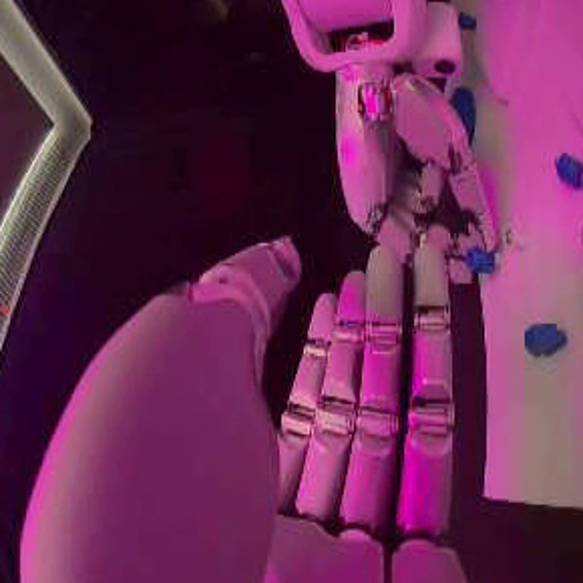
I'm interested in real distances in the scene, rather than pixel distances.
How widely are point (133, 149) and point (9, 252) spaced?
0.815 metres

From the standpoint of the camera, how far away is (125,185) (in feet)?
3.576

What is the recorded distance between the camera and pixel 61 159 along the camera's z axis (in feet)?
4.149

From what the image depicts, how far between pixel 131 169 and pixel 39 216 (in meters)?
0.658

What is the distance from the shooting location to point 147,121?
126.0cm

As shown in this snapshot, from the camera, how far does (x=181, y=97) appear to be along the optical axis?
4.141 feet

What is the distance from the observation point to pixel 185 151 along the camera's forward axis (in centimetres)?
107.1

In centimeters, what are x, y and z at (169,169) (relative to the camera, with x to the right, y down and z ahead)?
(-49.4, -43.3, 104.8)

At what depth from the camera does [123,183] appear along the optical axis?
3.605 ft

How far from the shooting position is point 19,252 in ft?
3.190

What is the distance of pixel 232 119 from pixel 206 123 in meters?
0.130

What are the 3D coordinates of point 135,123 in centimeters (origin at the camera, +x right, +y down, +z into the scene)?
(-83.2, -80.7, 129.2)

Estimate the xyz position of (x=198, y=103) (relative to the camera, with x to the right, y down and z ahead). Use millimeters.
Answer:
(-423, -764, 1199)

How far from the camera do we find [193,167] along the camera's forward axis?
3.341 ft

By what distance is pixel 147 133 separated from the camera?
121.2 centimetres
